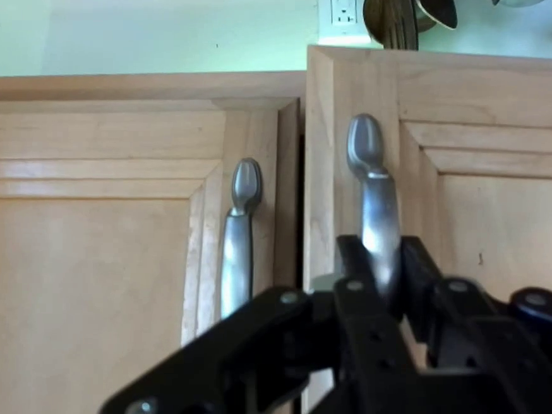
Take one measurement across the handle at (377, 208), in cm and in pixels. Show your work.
Real size ≈ 1.3 cm
Edge pixels: (361, 211), (397, 205)
Size in the image = sqrt((397 - 361)^2 + (211 - 205)^2) = 36 px
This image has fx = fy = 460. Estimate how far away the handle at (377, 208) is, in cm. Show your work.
Depth = focal length * real size / size in the image = 460 * 1.3 / 36 = 16.6 cm
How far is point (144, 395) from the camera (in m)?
0.086
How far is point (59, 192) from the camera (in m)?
0.247
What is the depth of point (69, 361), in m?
0.230
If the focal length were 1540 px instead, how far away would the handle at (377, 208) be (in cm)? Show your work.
Depth = focal length * real size / size in the image = 1540 * 1.3 / 36 = 55.6 cm
